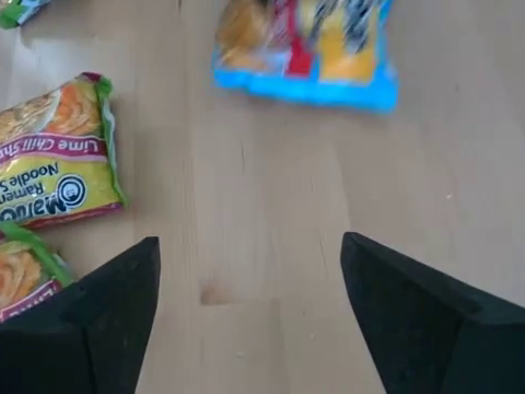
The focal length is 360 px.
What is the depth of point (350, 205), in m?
0.204
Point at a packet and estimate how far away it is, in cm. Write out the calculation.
Position in the image: (300, 53)
Endpoints: (213, 56), (386, 56)
Span in pixels = 386 - 213 = 173 px
Actual span ≈ 10.8 cm
Distance = focal length × actual span / span in pixels = 360 × 10.8 / 173 = 22.5 cm
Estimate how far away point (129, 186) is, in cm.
25.9
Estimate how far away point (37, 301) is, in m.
0.213
